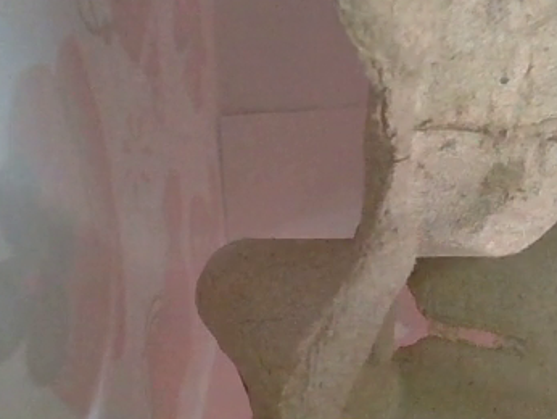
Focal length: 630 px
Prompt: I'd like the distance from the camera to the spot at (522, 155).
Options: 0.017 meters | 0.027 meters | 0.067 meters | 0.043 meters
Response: 0.067 meters

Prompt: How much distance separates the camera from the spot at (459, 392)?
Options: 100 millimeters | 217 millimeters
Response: 100 millimeters

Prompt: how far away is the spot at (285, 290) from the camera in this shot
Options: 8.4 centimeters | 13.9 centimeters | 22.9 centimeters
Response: 8.4 centimeters

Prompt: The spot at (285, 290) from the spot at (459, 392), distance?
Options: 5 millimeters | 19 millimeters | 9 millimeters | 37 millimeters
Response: 37 millimeters

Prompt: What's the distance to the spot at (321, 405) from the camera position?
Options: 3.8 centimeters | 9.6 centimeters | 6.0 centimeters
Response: 6.0 centimeters

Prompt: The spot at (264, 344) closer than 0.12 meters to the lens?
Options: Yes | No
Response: Yes

